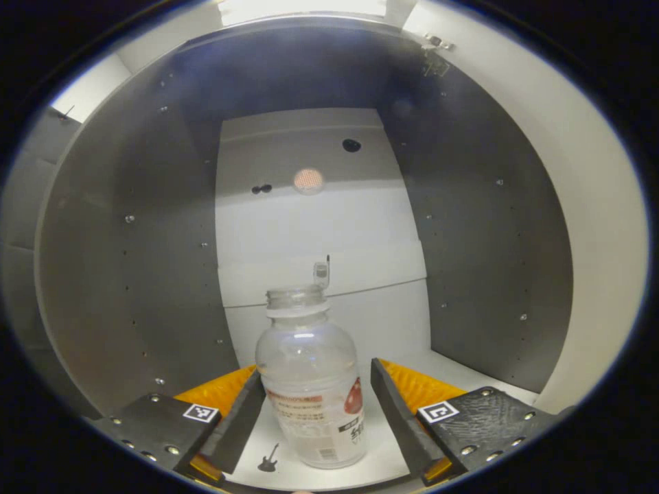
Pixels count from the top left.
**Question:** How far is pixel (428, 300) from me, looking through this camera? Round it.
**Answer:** That's 16 in.

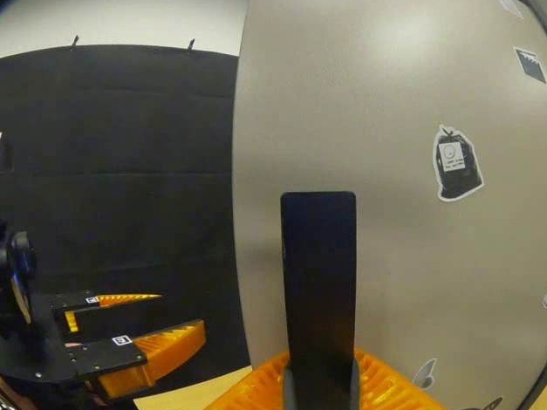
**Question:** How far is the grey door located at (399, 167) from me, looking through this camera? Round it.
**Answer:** That's 5 in.

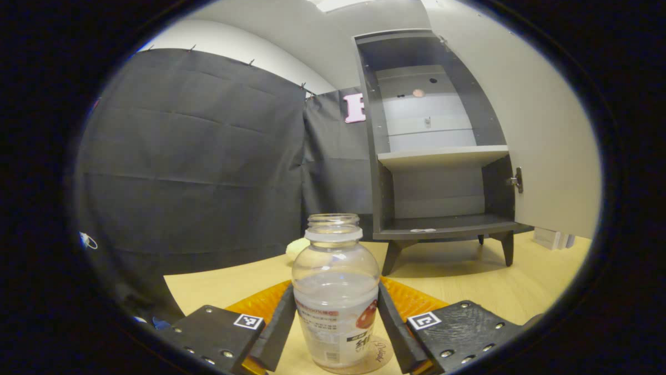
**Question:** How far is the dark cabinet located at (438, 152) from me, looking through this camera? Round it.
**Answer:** That's 14 in.

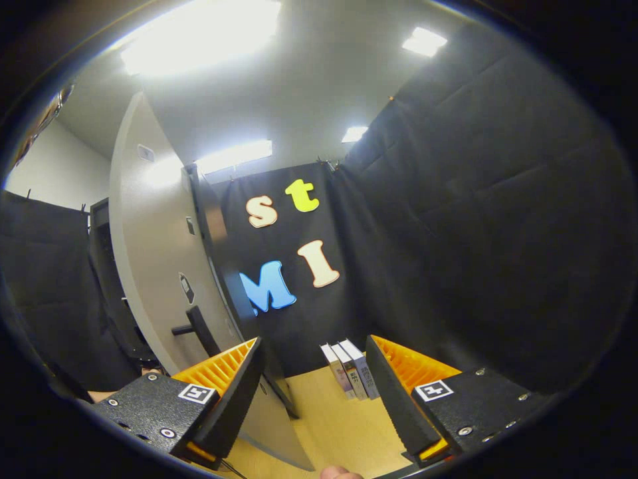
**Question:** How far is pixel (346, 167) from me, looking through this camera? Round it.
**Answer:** That's 42 in.

